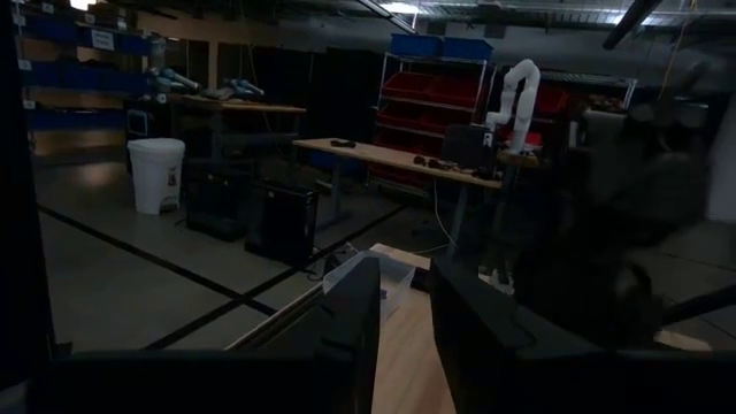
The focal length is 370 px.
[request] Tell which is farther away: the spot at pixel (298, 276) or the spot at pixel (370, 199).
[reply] the spot at pixel (370, 199)
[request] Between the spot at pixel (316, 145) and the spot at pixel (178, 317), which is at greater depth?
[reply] the spot at pixel (316, 145)
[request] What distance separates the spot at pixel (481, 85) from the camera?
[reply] 3.58 m
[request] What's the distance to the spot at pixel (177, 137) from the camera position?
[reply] 3.46 m
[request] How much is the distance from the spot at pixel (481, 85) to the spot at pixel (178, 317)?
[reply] 3.18 m
